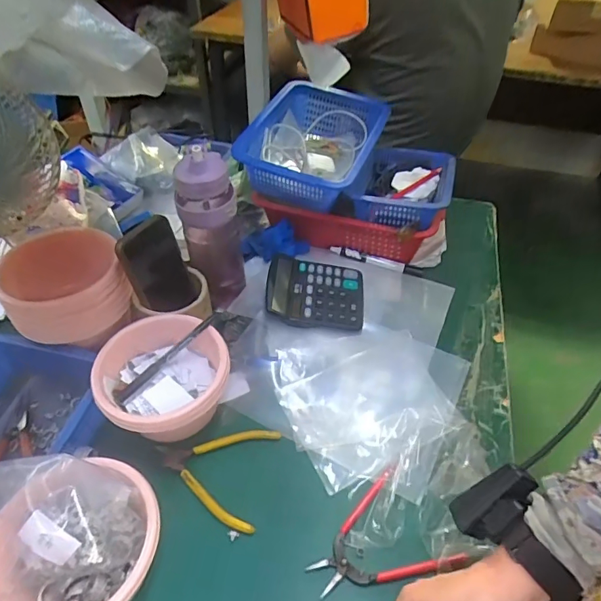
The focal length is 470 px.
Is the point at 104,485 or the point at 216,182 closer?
the point at 104,485

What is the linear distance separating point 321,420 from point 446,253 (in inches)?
16.09

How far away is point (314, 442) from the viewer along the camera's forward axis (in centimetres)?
57.6

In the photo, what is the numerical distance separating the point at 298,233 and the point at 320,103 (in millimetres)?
265

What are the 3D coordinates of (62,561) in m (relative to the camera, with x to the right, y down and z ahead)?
(-0.223, 0.244, 0.439)

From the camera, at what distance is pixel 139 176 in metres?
0.863

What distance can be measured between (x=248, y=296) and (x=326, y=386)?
0.196 metres

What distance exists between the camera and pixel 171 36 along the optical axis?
1.916m

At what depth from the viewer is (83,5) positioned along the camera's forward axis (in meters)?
0.251

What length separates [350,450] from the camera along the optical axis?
568 millimetres

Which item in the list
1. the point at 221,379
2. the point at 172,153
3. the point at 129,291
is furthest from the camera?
the point at 172,153

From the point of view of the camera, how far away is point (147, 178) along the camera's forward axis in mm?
870

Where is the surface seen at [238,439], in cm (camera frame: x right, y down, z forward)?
(-7.7, 17.3, 58.3)

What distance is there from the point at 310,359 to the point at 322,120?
50.4 centimetres

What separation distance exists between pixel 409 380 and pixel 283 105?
574 mm

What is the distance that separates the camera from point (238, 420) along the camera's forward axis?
609 millimetres

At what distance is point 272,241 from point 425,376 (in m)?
0.343

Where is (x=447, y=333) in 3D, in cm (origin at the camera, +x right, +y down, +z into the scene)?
(22.2, 5.0, 70.8)

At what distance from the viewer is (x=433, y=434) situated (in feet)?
1.850

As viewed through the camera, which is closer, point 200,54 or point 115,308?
point 115,308

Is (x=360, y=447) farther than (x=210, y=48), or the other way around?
(x=210, y=48)

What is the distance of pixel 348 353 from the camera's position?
67.1cm

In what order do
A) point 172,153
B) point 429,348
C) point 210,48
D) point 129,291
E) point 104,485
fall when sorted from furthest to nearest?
point 210,48, point 172,153, point 429,348, point 129,291, point 104,485
